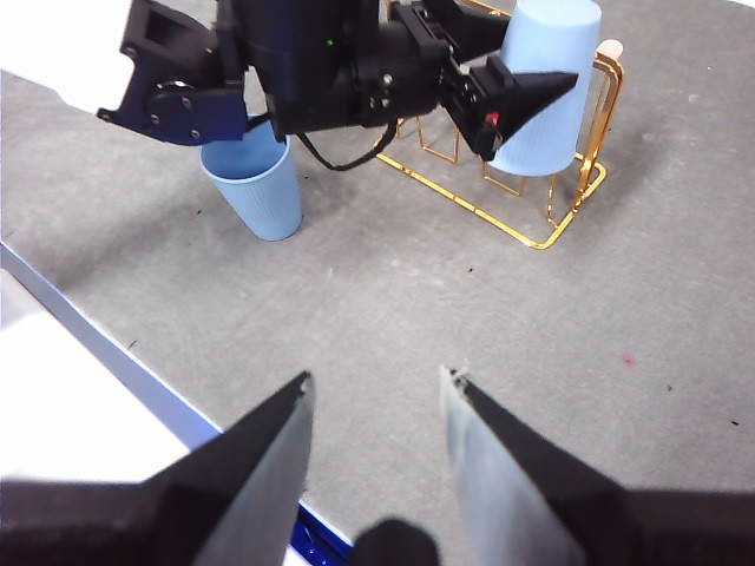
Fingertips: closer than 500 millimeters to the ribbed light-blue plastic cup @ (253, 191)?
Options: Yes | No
Yes
